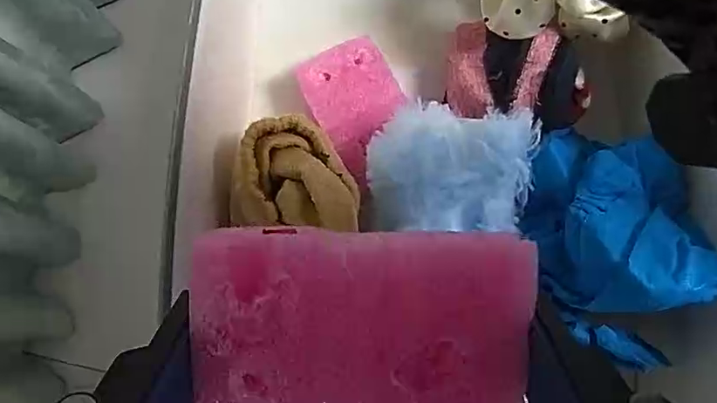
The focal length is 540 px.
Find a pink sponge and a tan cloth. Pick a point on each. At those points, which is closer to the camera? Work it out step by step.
Pink sponge: pixel (328, 341), depth ≈ 9.8 cm
Tan cloth: pixel (289, 172), depth ≈ 19.7 cm
Comparison: 9.8 < 19.7
Closer: pink sponge
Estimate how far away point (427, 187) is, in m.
0.21
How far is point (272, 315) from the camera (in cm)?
9.8
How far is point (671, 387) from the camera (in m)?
0.19
